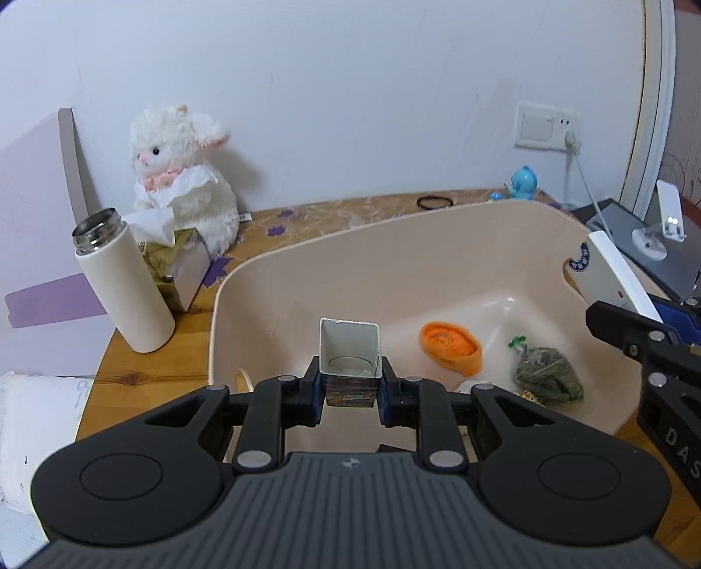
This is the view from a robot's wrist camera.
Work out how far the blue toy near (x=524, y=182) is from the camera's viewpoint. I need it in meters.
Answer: 0.476 meters
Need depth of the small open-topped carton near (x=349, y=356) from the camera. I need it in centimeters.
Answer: 12.3 centimeters
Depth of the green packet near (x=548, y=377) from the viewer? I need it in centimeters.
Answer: 23.2 centimeters
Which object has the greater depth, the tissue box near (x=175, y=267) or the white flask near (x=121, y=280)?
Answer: the tissue box
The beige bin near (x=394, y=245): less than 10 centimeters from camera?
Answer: no
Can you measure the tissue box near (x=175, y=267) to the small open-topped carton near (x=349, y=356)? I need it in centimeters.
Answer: 29.4 centimeters
